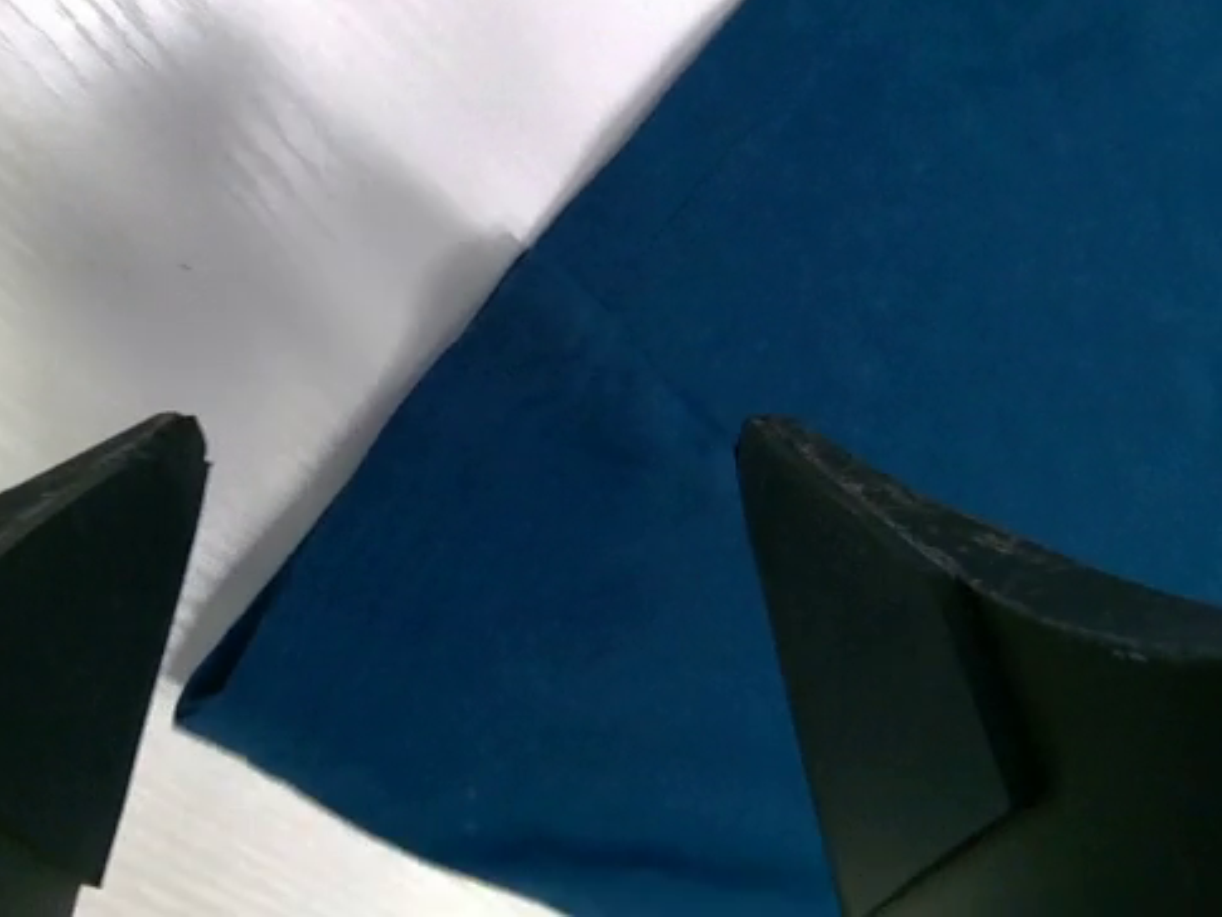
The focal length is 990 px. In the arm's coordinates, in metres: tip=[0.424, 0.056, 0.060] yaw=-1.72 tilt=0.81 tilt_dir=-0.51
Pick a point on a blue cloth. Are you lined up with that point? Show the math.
Blue cloth: at (903, 212)
Going straight down, the gripper lands at: (398, 380)
Gap right in the picture ≈ 0.115 m
Gap up in the picture ≈ 0.030 m
Picture right, in the arm's axes = (cos(yaw), sin(yaw)) = (cos(-1.72), sin(-1.72)) = (-0.149, -0.989)
Picture up, in the arm's axes = (-sin(yaw), cos(yaw)) = (0.989, -0.149)
Move = gap right × picture right + gap up × picture up = 0.115 × (-0.149, -0.989) + 0.030 × (0.989, -0.149) = (0.013, -0.118) m
New position = tip + move = (0.424, 0.056) + (0.013, -0.118) = (0.437, -0.062) m
Distance to move = √(0.013² + (-0.118)²) = 0.119 m
Lined up (within 0.02 m)? 0.119 ≥ 0.02, so no
